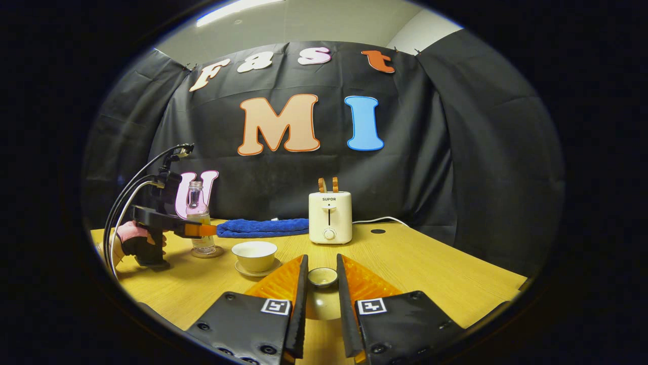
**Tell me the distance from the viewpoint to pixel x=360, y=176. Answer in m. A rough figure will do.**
0.69 m.

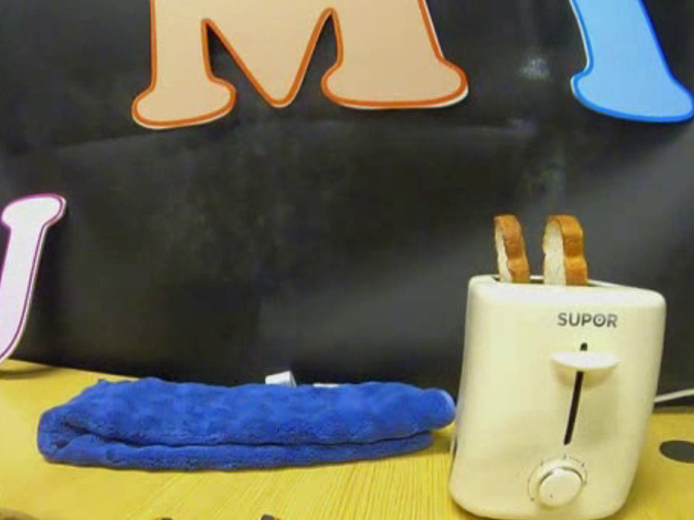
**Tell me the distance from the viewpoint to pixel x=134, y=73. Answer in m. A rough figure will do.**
0.56 m.

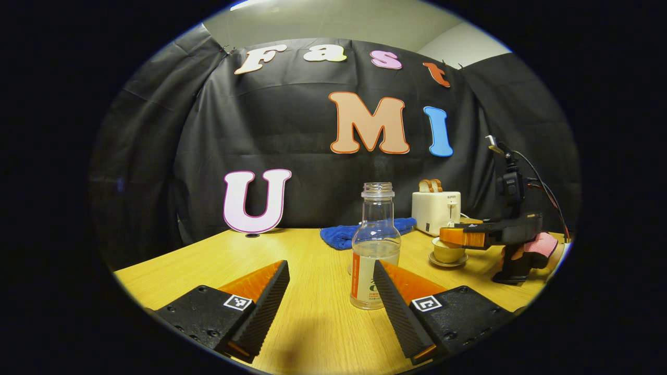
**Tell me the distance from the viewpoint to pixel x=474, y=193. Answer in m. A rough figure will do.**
0.60 m.

